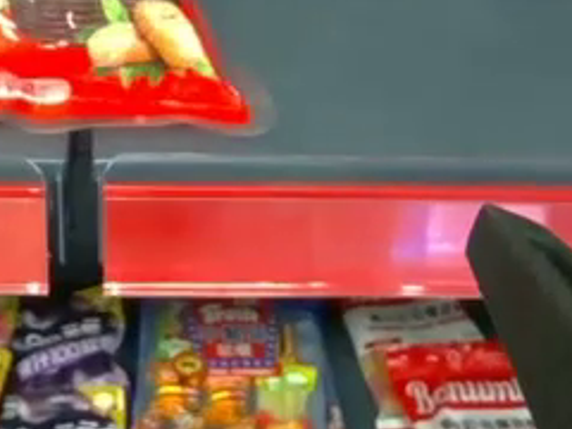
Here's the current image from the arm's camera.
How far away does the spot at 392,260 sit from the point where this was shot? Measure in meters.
0.268 m.
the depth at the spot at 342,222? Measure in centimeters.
26.2 cm.
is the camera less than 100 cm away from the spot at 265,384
Yes.
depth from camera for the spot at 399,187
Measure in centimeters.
26.7 cm.
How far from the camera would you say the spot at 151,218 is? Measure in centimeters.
25.0 cm.
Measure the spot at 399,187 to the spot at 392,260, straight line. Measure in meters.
0.024 m.
